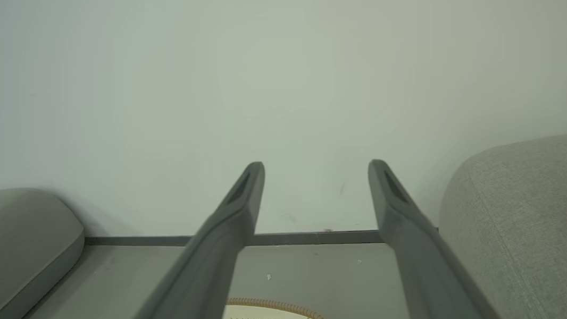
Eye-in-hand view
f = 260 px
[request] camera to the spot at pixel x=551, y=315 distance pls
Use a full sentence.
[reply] The camera sees the spot at pixel x=551, y=315 at a depth of 189 mm.
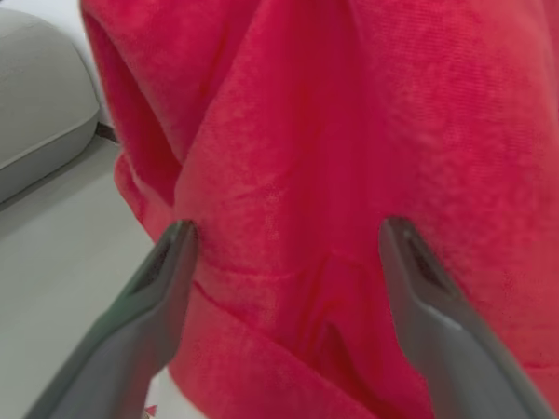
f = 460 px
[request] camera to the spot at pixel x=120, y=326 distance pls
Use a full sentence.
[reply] The camera sees the spot at pixel x=120, y=326 at a depth of 78 mm.
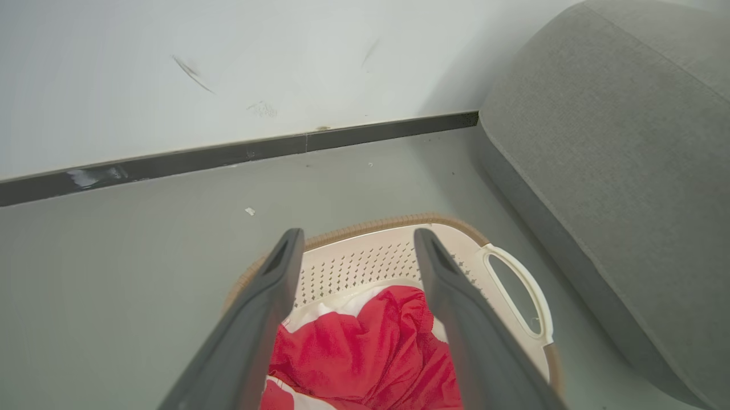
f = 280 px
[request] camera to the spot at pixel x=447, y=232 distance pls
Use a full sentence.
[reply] The camera sees the spot at pixel x=447, y=232 at a depth of 322 mm.
